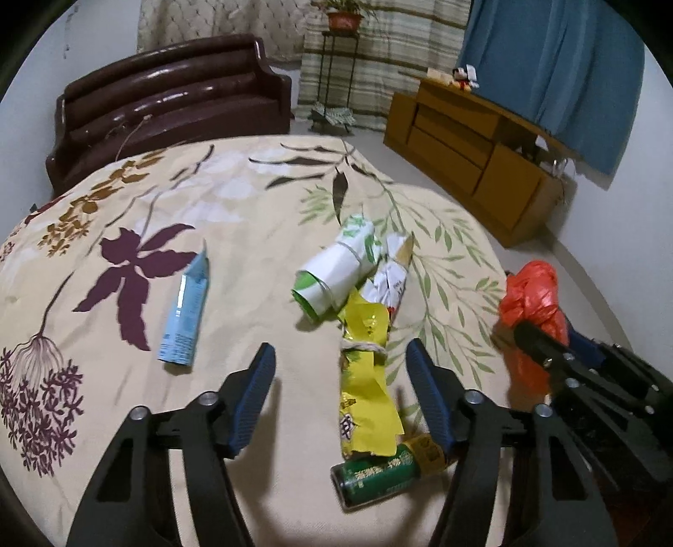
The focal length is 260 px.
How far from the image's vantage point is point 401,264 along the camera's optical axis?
0.173m

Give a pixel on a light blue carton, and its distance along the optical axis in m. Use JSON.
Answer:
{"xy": [185, 312], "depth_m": 0.135}

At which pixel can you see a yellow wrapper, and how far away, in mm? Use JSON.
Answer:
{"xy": [366, 379], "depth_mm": 114}

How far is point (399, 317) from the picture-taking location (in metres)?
0.167

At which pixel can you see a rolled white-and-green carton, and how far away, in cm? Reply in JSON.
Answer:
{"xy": [337, 269], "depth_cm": 15.4}

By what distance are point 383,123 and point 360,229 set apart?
2.432 meters

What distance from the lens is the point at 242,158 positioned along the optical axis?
0.316 m

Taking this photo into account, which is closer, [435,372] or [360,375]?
[435,372]

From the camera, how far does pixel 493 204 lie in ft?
3.999

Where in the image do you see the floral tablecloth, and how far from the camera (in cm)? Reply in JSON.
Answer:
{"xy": [236, 202], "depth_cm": 22.2}

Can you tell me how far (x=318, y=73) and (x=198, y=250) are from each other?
2405mm

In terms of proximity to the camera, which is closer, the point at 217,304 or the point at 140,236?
the point at 217,304

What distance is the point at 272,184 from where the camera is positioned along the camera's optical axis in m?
0.246

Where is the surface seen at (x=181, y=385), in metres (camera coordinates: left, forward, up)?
(0.089, 0.117, -0.058)

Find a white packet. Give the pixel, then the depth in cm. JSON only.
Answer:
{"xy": [393, 274], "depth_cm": 16.5}

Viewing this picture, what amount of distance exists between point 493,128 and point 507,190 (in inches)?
13.51

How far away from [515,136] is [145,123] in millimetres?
2395

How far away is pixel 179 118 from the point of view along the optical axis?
125.2cm

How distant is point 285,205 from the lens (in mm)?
226

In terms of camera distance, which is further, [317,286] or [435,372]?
[317,286]

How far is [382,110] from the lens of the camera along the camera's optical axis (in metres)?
1.976

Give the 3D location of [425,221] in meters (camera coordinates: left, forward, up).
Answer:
(-0.083, 0.238, 0.060)

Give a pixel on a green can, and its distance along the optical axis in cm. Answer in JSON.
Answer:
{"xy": [379, 476], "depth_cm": 8.7}
